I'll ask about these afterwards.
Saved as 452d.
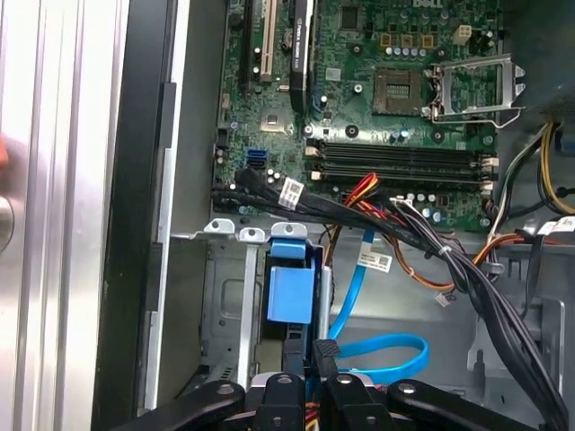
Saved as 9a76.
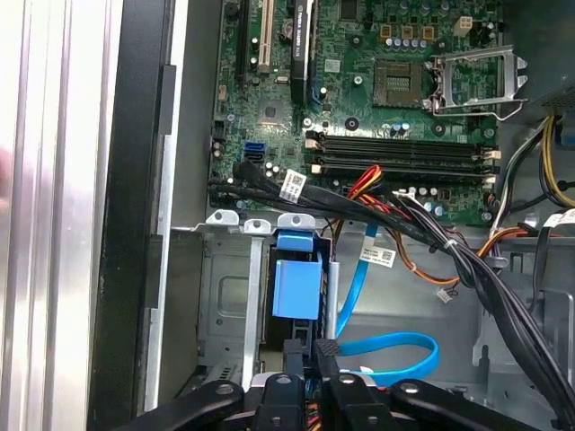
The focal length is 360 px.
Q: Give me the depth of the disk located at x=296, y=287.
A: about 16.4 cm
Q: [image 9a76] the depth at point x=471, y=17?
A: about 29.9 cm
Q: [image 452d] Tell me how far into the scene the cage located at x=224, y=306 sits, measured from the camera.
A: about 32.7 cm
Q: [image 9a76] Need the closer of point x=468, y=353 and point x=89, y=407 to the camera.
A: point x=89, y=407
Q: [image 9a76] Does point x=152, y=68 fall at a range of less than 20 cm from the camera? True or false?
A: true
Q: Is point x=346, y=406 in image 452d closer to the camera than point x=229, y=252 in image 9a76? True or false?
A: true
